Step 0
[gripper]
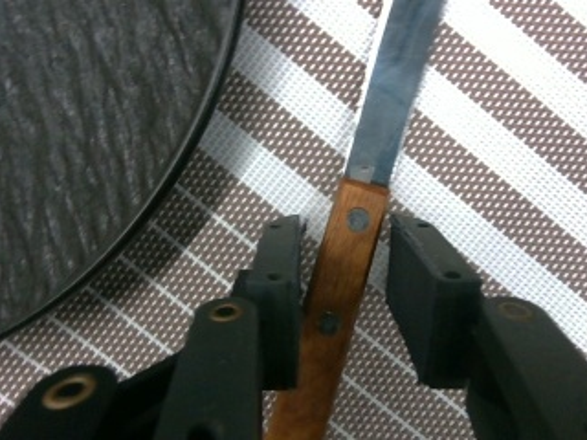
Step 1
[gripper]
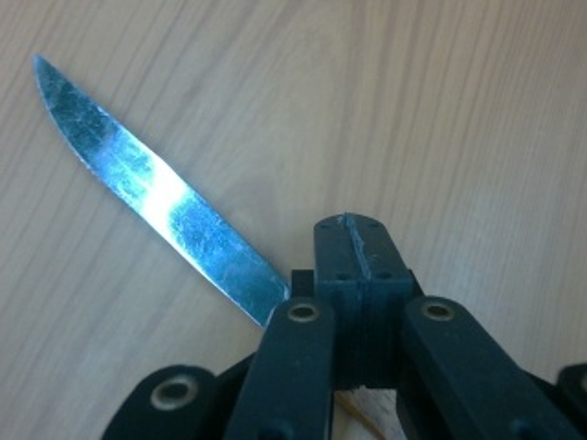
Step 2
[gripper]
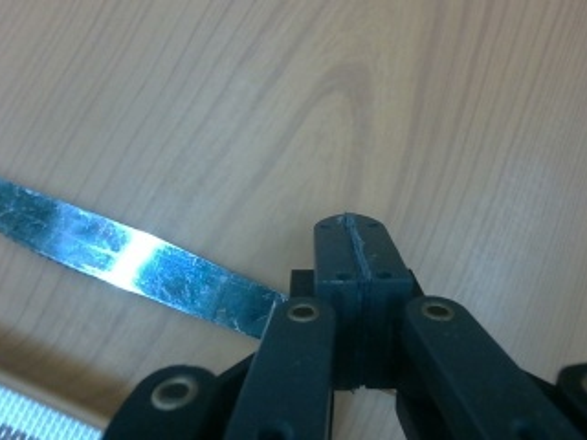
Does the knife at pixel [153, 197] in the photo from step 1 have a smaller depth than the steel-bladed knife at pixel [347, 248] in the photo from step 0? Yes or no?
No.
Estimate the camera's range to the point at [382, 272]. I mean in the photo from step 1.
~0.075 metres.
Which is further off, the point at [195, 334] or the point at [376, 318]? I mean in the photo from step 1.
The point at [195, 334].
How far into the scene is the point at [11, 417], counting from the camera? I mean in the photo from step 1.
~0.107 metres.
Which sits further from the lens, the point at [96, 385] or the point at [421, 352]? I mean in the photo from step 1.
The point at [96, 385].
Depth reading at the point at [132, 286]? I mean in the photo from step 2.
~0.113 metres.
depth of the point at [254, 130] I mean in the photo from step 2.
~0.125 metres.
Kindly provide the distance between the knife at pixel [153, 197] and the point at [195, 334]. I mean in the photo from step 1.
~0.041 metres.
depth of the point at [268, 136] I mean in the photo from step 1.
~0.127 metres.
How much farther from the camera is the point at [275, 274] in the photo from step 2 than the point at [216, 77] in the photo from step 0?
0.023 metres.
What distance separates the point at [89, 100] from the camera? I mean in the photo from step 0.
~0.103 metres.
